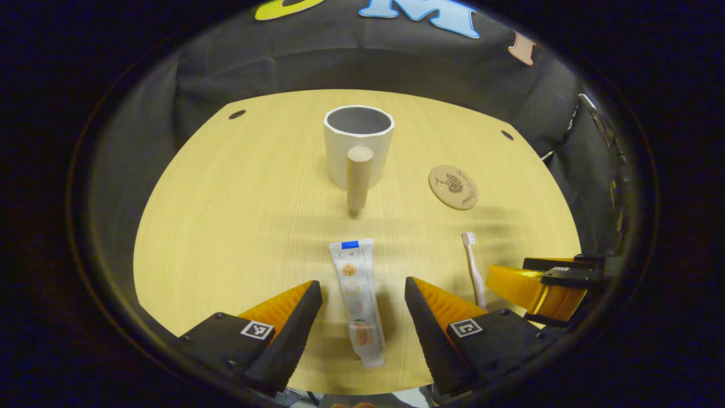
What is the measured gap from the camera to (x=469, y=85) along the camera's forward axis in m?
0.446

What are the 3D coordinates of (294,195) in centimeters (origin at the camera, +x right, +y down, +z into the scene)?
(-9.6, -1.7, 23.9)

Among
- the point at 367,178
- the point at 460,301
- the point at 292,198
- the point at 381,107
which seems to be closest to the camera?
the point at 460,301

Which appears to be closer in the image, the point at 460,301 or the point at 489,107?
the point at 460,301

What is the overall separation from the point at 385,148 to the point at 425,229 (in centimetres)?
12.8

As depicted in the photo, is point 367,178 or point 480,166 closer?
point 367,178

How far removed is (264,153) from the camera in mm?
293

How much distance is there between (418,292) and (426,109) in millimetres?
560

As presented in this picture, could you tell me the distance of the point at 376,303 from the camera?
0.509 feet

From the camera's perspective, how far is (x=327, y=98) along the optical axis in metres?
0.467

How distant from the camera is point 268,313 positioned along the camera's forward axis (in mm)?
82

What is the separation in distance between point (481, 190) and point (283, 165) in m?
0.352

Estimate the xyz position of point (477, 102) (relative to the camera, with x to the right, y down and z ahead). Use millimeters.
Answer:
(467, -477, 503)

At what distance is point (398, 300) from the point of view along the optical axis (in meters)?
0.170

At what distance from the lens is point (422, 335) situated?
0.081 metres

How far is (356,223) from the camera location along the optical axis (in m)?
0.223

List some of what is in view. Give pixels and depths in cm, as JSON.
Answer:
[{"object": "wooden desktop", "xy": [238, 216], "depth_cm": 21.1}, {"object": "wooden handle", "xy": [358, 177], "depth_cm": 15.9}, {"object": "white cup", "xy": [358, 140], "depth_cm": 17.5}, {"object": "white toothpaste tube", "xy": [358, 302], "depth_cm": 15.2}, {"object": "toothbrush", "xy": [472, 266], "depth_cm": 19.0}]

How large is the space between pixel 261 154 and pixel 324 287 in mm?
283
